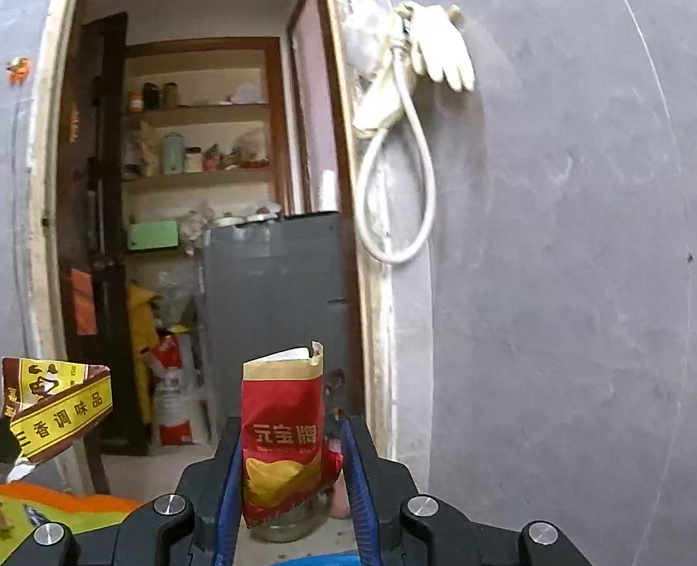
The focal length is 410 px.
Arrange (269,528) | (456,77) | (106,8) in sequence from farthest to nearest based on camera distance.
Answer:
(106,8) → (269,528) → (456,77)

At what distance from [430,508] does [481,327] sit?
696 mm

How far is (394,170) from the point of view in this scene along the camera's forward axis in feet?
2.86

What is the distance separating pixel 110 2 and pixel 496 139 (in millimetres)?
2042

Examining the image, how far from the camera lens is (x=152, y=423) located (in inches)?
59.58

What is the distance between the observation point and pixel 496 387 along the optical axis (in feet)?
2.25

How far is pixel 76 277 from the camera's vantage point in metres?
1.31

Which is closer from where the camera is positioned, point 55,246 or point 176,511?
point 176,511

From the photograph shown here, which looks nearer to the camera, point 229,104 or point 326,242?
point 326,242

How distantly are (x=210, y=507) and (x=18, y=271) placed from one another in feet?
2.73

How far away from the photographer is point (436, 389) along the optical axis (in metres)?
0.89

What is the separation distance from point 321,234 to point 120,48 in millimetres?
1318

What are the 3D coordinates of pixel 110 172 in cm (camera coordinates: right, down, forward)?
(-95.2, -48.2, 141.2)

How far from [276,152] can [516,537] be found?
83.64 inches

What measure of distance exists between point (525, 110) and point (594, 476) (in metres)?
0.55

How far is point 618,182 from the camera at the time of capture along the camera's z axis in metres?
0.42

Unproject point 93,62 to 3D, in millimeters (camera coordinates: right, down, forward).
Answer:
(-1069, -1027, 1338)

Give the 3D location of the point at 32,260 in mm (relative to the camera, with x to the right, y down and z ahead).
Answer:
(-620, -62, 624)

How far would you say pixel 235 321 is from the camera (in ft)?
3.68

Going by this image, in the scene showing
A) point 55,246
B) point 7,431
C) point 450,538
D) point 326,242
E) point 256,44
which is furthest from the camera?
point 256,44

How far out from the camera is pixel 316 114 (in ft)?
5.56

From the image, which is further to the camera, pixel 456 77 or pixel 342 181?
pixel 342 181

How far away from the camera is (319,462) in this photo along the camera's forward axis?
0.10 metres
